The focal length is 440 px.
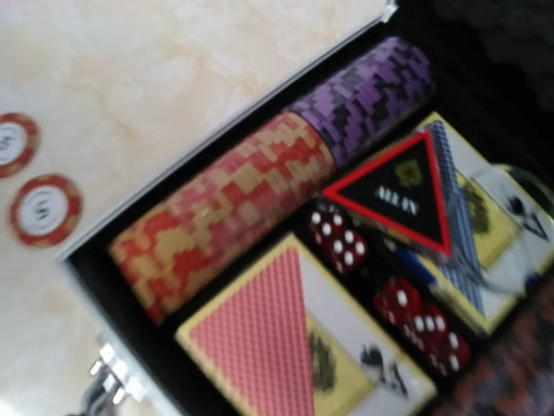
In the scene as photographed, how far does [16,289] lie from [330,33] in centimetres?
22.5

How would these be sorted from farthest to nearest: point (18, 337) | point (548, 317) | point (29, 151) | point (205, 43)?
1. point (205, 43)
2. point (29, 151)
3. point (18, 337)
4. point (548, 317)

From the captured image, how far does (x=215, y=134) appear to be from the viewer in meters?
0.193

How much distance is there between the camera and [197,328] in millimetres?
174

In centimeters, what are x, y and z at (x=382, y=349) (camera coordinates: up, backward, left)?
(-5.8, -17.3, -4.5)

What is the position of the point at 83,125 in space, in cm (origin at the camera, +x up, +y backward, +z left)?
(4.6, -22.9, 10.4)

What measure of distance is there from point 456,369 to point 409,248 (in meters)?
0.057

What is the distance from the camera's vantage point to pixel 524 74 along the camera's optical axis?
18.9cm

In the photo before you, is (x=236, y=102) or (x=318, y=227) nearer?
(x=318, y=227)

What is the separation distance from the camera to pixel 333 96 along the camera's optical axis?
0.189 m

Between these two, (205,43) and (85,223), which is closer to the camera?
(85,223)

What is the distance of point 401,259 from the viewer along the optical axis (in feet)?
0.644

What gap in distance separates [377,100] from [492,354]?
12.0 cm

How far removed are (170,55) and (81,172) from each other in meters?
0.085

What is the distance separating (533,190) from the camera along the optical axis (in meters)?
0.189

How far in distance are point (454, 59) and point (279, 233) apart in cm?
12.1

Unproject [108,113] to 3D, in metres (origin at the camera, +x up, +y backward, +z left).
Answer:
(0.052, -0.232, 0.090)

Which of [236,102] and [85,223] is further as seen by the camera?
[236,102]

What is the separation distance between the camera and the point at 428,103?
20.7cm

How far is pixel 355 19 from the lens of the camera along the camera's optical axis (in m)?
0.260

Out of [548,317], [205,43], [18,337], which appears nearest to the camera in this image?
[548,317]

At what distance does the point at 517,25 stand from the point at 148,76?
19.1 centimetres

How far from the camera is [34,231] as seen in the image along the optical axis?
207 mm
